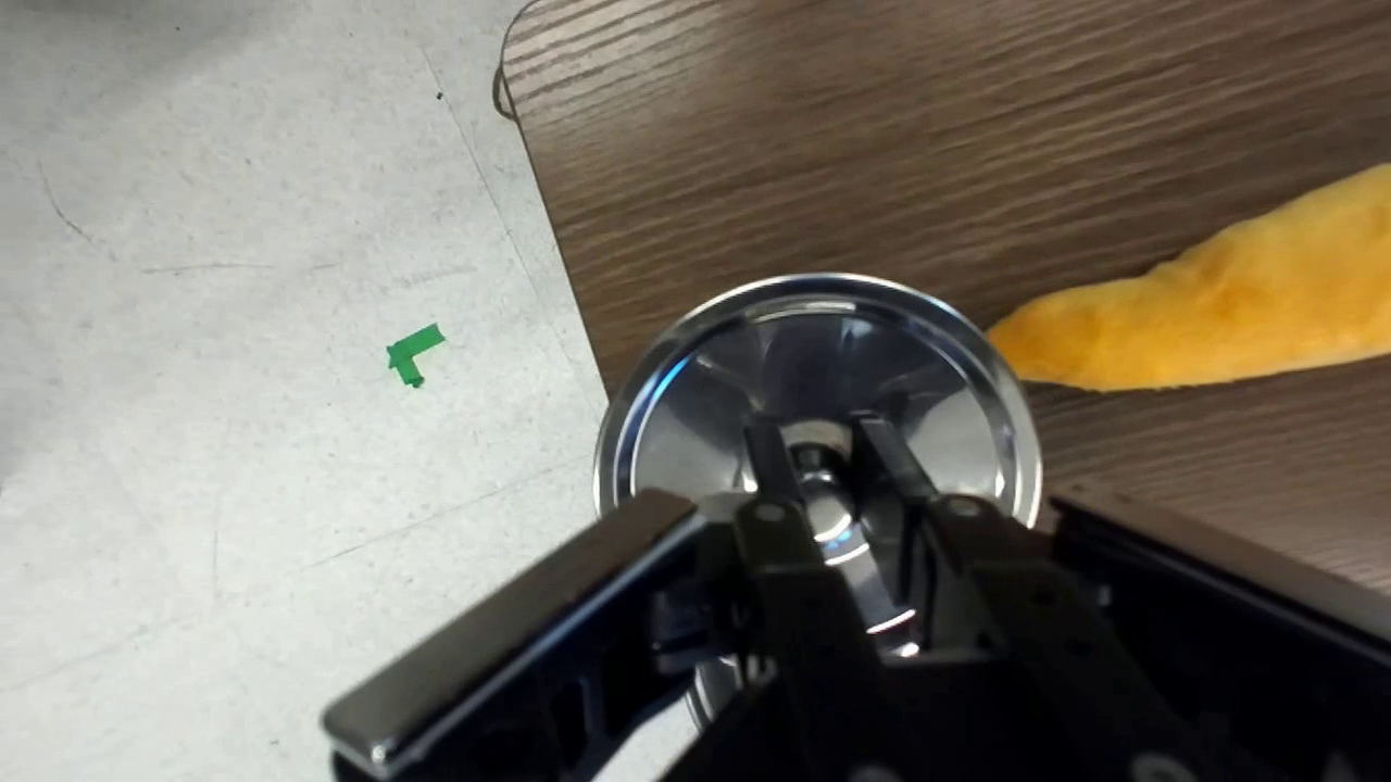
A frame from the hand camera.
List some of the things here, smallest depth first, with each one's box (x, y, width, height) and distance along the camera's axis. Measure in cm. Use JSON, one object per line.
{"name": "yellow bread stick", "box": [989, 165, 402, 226], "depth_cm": 16.6}
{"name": "green tape", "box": [387, 324, 57, 64], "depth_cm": 95.1}

